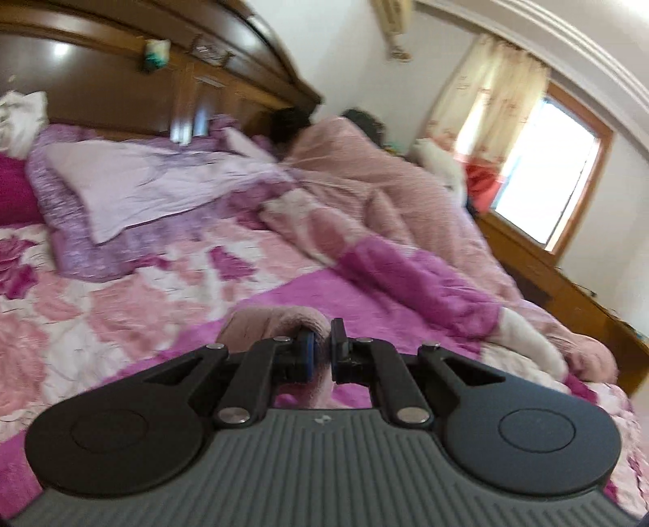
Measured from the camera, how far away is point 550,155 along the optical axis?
84.50 inches

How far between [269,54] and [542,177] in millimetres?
2531

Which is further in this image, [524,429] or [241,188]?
[241,188]

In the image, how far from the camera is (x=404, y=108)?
2469mm

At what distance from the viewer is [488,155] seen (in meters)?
2.123

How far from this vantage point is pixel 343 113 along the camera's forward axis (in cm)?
233.5

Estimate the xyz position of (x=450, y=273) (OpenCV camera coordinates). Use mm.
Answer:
(327, 51, 740)

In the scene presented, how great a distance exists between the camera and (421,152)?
7.558ft

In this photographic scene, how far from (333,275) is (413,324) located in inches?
7.83

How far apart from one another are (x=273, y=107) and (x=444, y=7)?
220.9 centimetres

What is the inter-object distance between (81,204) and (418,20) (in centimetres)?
321.7

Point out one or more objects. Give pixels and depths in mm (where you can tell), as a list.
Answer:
- bed (134, 292): 304 mm
- bright window (556, 170)
- dark wooden headboard (170, 77): 761 mm

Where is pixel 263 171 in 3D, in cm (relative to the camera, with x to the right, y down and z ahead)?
(-14.8, -20.4, 71.5)

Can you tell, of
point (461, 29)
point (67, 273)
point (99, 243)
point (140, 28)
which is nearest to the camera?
point (67, 273)

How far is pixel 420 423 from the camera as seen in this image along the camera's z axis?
56 mm

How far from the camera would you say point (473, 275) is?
1054mm

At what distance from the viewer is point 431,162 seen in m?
2.215

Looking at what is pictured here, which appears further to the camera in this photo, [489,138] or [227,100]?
[489,138]
